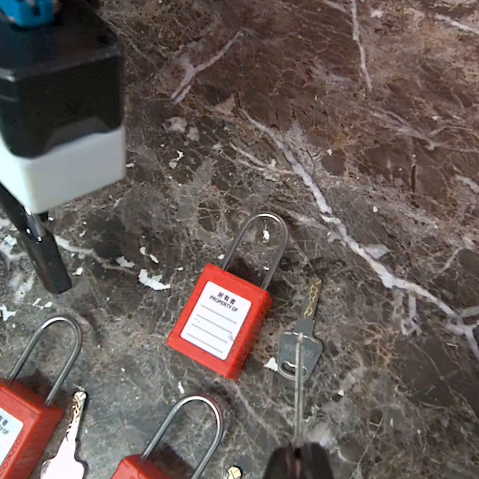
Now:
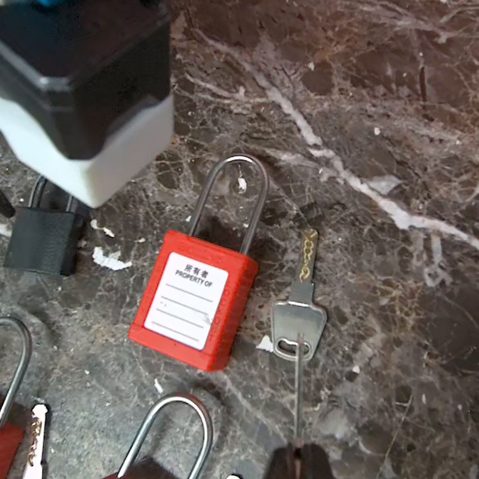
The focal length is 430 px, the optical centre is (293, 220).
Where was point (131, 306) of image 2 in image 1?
[166, 320]
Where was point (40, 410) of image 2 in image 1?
[80, 396]
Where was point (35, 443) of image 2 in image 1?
[73, 423]
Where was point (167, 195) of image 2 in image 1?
[205, 235]
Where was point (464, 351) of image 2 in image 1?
[425, 388]
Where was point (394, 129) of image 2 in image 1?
[388, 209]
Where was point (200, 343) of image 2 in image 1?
[223, 355]
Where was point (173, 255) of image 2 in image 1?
[209, 284]
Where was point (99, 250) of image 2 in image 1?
[144, 272]
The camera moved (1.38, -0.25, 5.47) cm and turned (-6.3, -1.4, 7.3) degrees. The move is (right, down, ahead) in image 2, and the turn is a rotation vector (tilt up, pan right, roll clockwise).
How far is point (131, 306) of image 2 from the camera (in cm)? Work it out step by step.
Match in image 1: (166, 320)
Lens distortion: small, but non-square pixels can throw off triangulation
Depth by eye ≈ 20.0 cm
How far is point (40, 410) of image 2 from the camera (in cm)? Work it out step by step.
Match in image 1: (80, 396)
Lens distortion: small, but non-square pixels can throw off triangulation
Depth by eye ≈ 19.3 cm
